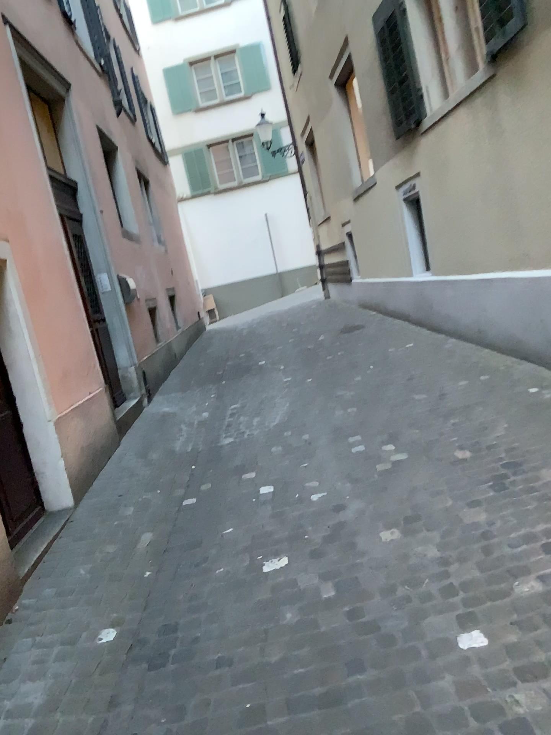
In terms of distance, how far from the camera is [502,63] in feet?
15.2

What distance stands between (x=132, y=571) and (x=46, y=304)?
2082 millimetres

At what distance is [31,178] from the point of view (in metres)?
4.37

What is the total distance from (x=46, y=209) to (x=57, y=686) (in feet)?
11.3

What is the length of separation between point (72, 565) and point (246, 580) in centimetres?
103

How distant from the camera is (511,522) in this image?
8.79 ft

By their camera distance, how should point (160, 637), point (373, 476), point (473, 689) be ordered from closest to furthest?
1. point (473, 689)
2. point (160, 637)
3. point (373, 476)

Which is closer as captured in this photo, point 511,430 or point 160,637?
point 160,637

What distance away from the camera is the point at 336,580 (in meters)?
2.60

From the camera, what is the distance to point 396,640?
2.14m

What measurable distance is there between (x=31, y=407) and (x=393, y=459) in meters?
2.29

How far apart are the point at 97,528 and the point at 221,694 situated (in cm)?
178

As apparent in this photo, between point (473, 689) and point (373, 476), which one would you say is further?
point (373, 476)

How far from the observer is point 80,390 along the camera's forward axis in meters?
4.58

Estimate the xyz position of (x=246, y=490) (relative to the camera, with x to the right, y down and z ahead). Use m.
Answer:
(-0.17, 0.82, 3.81)

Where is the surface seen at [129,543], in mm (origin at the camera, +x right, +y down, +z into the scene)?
(-806, 1017, 3387)

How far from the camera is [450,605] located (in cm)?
225

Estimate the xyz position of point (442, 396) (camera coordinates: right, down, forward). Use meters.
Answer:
(1.29, 0.28, 4.70)

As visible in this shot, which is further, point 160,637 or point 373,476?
point 373,476

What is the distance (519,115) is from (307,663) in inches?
162

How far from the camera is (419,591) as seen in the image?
2.38 metres

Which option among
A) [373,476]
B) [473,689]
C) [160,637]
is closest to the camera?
[473,689]

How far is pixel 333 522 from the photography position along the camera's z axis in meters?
3.12
